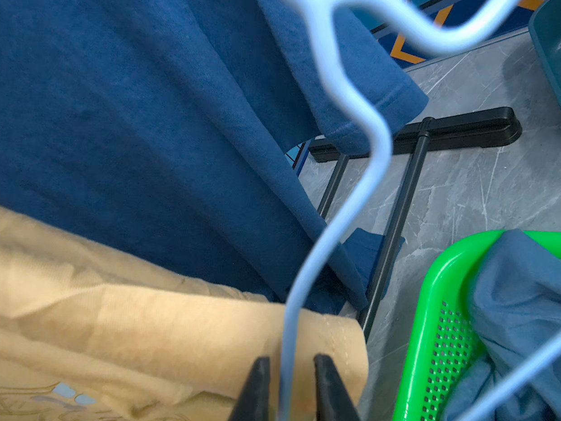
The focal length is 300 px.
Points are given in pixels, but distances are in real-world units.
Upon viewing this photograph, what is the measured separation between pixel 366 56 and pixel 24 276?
7.42 inches

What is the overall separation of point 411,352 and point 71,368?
25.9 cm

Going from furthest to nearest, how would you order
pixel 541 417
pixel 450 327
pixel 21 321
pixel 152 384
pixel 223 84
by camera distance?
1. pixel 450 327
2. pixel 541 417
3. pixel 223 84
4. pixel 152 384
5. pixel 21 321

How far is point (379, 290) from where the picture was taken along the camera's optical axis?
15.88 inches

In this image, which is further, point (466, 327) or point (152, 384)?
point (466, 327)

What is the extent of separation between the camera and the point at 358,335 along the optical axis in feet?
0.403

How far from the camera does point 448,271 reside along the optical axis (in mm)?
286

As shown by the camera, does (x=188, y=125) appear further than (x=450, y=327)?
No

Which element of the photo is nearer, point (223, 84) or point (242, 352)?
point (242, 352)

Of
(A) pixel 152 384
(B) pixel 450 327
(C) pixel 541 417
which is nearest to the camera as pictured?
(A) pixel 152 384

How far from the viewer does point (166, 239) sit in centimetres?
34.5

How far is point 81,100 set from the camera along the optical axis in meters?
0.219

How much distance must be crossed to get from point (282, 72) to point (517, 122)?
36.8cm

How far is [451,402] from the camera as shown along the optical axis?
258 millimetres

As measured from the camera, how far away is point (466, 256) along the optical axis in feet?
0.923

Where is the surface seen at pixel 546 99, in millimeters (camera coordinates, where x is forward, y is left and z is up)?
(390, -364, 142)

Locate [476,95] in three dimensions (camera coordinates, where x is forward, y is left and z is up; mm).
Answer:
(473, -320, 176)

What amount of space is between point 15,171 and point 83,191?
2.11 inches

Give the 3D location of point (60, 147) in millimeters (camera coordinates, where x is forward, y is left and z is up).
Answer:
(259, 182, 49)

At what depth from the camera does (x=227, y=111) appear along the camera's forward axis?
0.665 feet

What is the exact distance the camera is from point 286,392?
0.301 feet

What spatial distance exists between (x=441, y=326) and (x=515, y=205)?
0.190 m

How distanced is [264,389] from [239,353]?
0.027m
